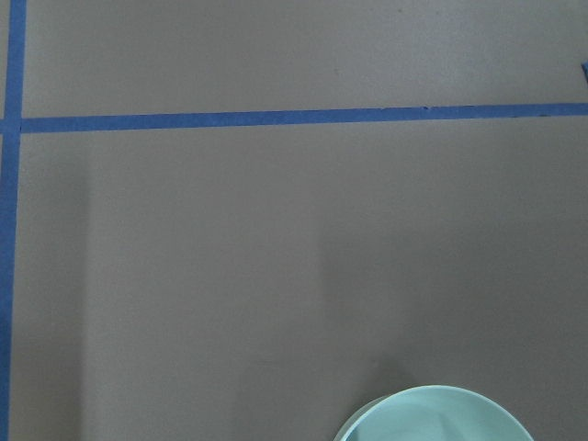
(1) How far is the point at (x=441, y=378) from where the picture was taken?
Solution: 255 millimetres
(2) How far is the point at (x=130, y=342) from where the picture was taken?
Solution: 239 millimetres
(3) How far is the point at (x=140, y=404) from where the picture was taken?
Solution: 233 millimetres
